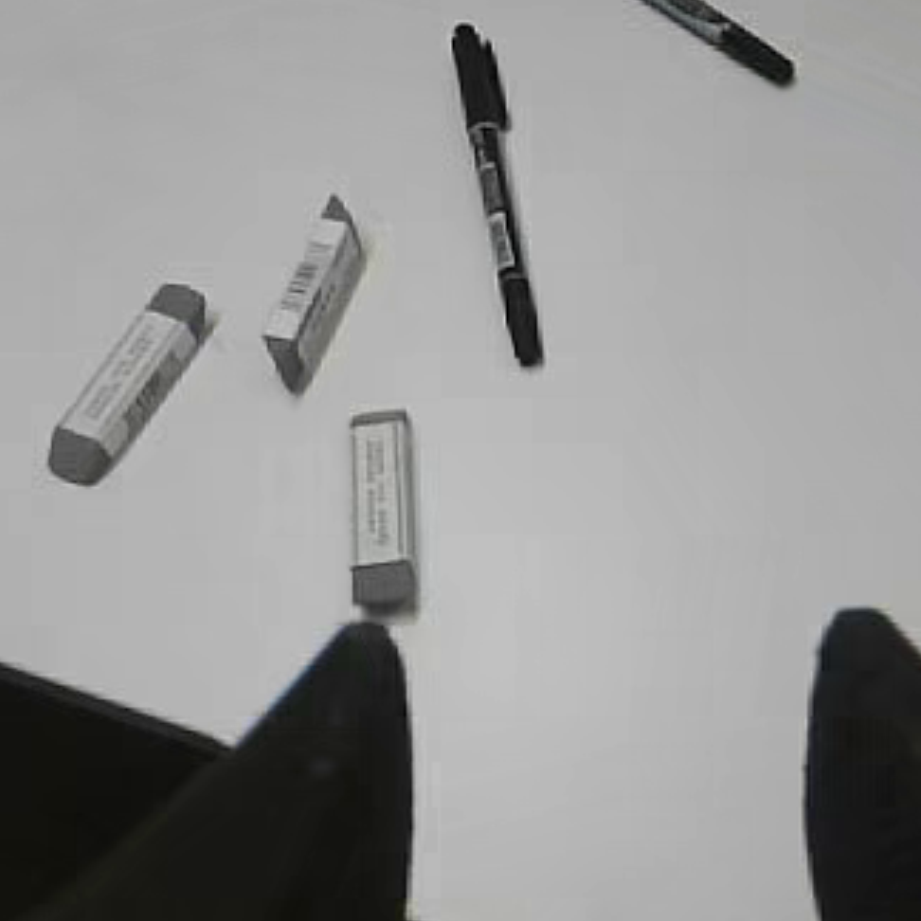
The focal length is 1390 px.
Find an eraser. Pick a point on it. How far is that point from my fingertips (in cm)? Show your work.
Where the fingertips would meet: pixel (614, 727), depth ≈ 12.1 cm
Eraser: pixel (152, 353), depth ≈ 39.6 cm
Forward = object depth − fingertip depth = 39.6 − 12.1 = 27.5 cm
Right of the fingertips ≈ -13.4 cm
Down from the fingertips ≈ -4.8 cm
Straight-line distance = √(forward² + right² + down²) = √(27.5² + (-13.4)² + (-4.8)²) = 31.0 cm
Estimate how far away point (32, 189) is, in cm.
44.5
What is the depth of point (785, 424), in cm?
38.6
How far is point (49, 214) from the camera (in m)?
0.44
